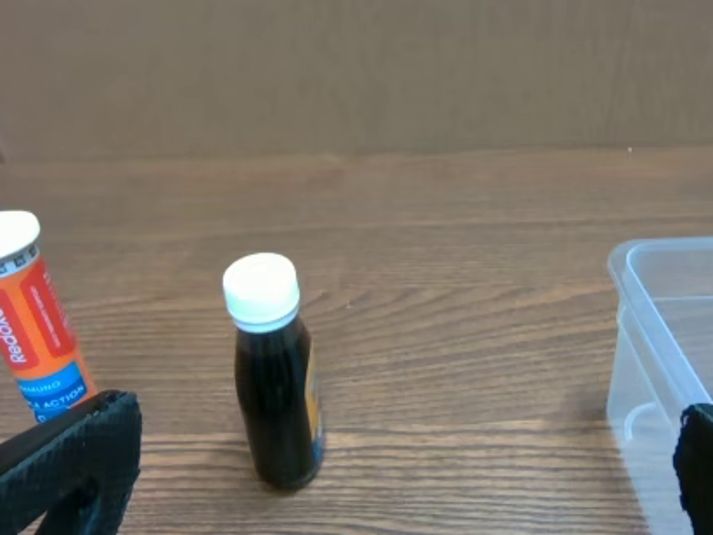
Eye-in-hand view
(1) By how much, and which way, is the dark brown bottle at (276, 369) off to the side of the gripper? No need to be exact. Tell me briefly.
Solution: 0.05 m to the left, roughly.
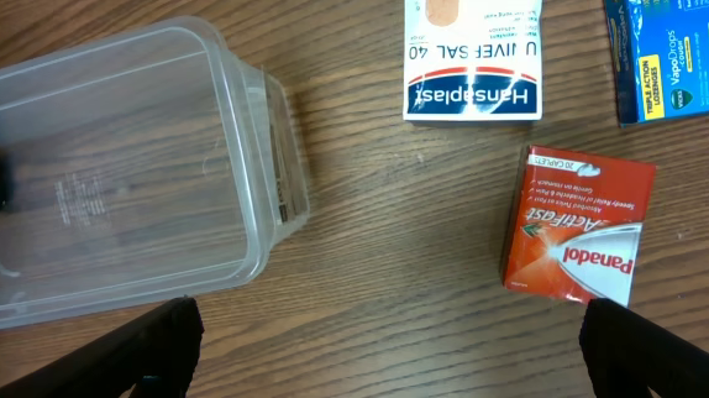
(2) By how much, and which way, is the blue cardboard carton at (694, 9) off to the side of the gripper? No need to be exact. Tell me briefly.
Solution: 0.17 m to the right, roughly.
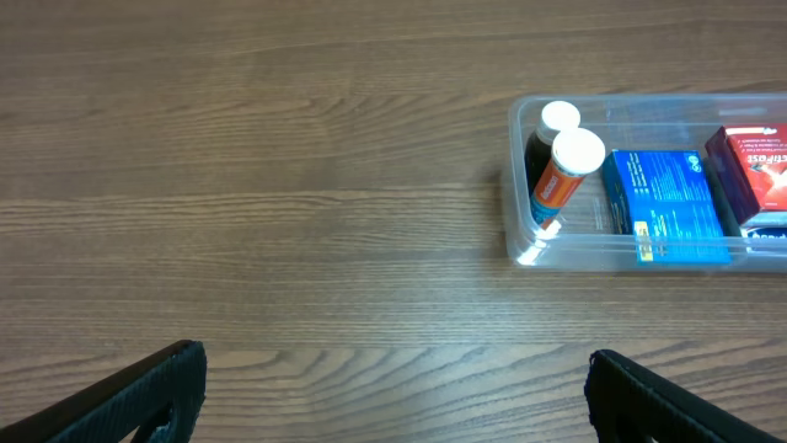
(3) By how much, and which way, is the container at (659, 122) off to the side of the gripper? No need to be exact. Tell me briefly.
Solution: 0.23 m to the right, roughly.
